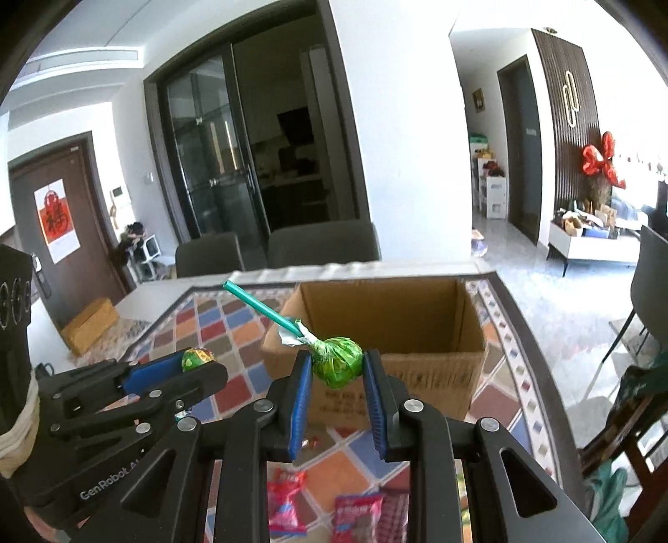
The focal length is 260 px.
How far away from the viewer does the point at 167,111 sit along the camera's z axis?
1.32m

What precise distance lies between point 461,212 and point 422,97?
26.80 inches

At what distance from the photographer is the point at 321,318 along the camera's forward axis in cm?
39.4

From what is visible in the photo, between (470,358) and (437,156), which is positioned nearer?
(470,358)

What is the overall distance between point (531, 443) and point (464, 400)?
14.5 centimetres

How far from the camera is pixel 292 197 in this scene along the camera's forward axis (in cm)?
338.7

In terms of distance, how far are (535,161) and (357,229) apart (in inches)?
112.28

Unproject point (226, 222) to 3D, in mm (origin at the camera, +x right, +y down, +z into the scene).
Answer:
(-845, -503, 1795)

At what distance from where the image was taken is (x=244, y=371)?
0.44 meters

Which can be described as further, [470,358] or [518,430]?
[518,430]

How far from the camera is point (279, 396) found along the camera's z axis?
0.08m

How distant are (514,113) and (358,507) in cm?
380.5

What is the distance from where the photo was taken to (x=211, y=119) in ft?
4.49

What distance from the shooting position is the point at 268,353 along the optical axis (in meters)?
0.25

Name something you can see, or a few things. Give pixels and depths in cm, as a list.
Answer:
- green foil-wrapped lollipop [337, 362]: 10.8 cm

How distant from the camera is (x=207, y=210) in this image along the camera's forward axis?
1.77 meters

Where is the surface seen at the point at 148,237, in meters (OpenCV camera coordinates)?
(-1.679, -0.448, 1.804)

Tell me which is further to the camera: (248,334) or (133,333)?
(133,333)
